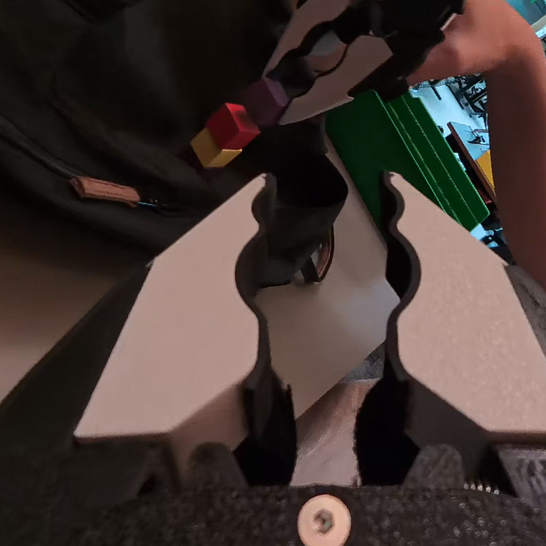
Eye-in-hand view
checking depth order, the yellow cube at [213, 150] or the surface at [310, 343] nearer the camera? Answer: The yellow cube at [213, 150]
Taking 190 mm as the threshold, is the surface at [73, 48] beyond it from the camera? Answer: Yes
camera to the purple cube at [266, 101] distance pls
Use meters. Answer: 0.312 m
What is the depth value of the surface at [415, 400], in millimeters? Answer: 71 mm
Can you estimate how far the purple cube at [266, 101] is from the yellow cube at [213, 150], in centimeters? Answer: 5.9 cm
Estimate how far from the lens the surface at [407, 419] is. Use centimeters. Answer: 7.6 cm
